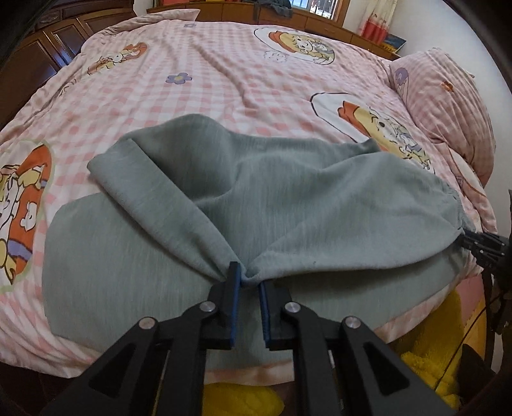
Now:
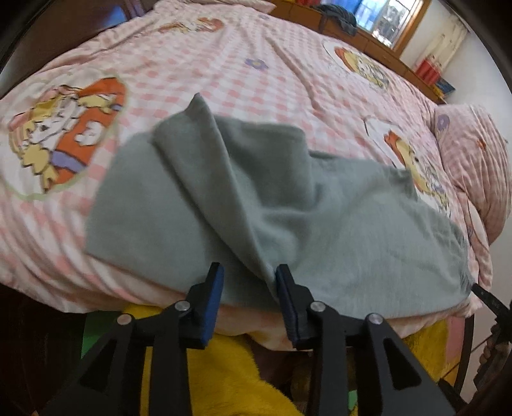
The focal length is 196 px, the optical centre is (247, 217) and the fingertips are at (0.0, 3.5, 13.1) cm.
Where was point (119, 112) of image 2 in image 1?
[45, 189]
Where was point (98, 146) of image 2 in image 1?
[35, 229]
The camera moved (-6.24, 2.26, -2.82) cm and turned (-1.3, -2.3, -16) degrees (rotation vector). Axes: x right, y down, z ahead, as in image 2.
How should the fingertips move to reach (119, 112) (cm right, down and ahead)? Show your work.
Same point in image 1: (45, 189)
Lens distortion: too large to triangulate
Depth by eye ≈ 16.4 cm
Right of the camera ≈ -14.6 cm
Down from the camera ≈ -12.0 cm
From the fingertips = (right, down, depth) - fingertips = (-14.6, -12.0, 16.4) - (0.0, 3.5, 13.1) = (-14.6, -15.5, 3.3) cm
Between the fingers? no
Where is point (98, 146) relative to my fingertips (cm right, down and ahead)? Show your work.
Same point in image 1: (35, 229)
Lens distortion: too large to triangulate
Depth by eye ≈ 14.7 cm
Right of the camera ≈ -15.3 cm
Down from the camera ≈ -7.3 cm
From the fingertips = (right, down, depth) - fingertips = (-15.3, -7.3, 14.7) - (0.0, 3.5, 13.1) = (-15.3, -10.8, 1.6) cm
Between the fingers? no
